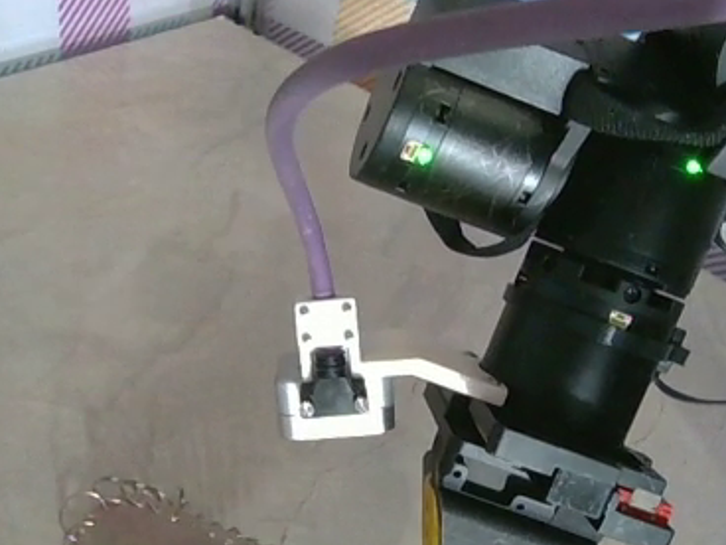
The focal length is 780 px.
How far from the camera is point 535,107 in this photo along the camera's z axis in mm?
239

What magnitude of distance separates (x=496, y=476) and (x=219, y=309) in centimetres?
28.0

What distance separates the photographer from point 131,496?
15.07 inches

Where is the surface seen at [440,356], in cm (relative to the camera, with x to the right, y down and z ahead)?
(2.7, 2.9, 26.8)

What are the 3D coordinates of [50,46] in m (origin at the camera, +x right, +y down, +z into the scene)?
(-0.302, -0.218, 0.736)

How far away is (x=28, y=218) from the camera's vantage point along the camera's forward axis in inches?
20.83

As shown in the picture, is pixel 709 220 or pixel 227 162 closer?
pixel 709 220

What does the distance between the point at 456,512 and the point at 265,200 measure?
392 mm

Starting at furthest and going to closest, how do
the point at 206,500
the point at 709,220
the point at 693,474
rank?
the point at 693,474 > the point at 206,500 > the point at 709,220

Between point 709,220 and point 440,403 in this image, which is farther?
point 440,403

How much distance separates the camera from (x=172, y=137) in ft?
2.138

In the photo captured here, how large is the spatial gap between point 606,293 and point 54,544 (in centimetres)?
27.3

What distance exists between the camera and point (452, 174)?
241mm

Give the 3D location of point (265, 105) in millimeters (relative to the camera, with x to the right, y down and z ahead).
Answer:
(-93, -157, 731)

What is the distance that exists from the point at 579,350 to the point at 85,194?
0.422 m

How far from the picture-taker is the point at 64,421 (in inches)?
16.03

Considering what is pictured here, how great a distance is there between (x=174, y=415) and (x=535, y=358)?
23.8 centimetres

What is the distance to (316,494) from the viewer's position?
16.13 inches

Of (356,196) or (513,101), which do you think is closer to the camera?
(513,101)

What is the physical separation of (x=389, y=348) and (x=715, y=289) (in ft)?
1.582

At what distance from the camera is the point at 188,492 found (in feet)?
1.288

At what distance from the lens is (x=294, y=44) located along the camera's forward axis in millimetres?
931

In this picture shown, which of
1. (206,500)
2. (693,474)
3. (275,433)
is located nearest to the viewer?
(206,500)
